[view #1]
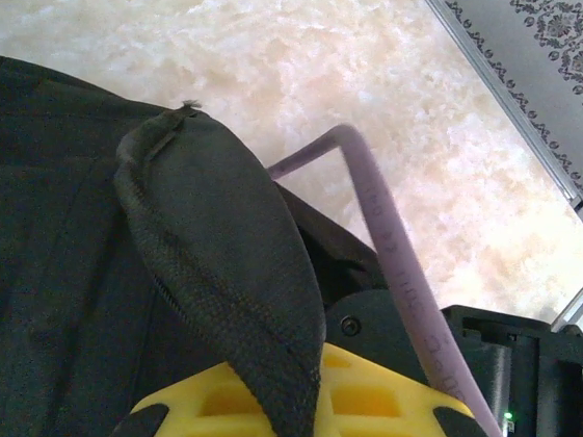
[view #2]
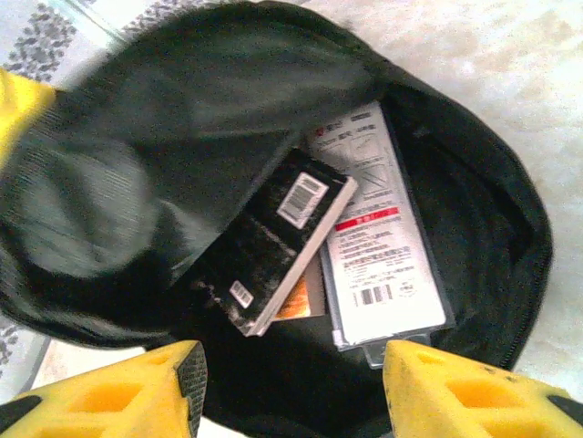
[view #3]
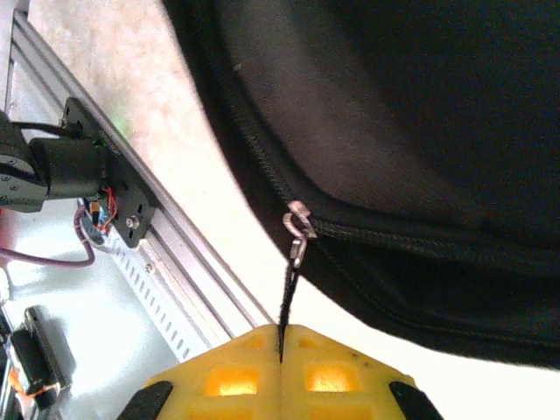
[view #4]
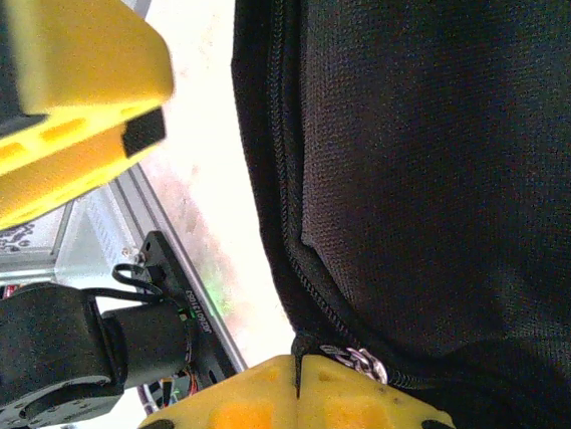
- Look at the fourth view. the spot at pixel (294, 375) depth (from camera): 8.0 cm
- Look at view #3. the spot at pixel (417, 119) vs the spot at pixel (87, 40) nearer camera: the spot at pixel (417, 119)
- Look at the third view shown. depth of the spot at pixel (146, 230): 35.2 cm
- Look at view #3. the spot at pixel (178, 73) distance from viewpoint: 29.2 cm
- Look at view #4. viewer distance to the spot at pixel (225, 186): 31.1 cm
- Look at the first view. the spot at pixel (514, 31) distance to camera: 59.1 cm
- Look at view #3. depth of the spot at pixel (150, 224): 34.9 cm
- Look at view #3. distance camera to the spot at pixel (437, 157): 17.3 cm
